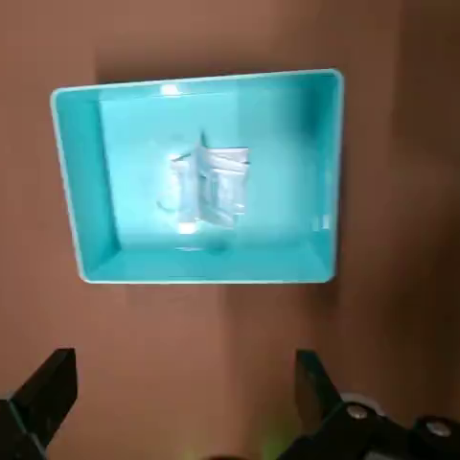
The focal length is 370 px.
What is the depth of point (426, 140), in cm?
48.2
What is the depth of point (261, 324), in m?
0.590
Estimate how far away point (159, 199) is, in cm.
54.5
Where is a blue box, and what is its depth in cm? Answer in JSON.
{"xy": [120, 131], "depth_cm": 52.0}
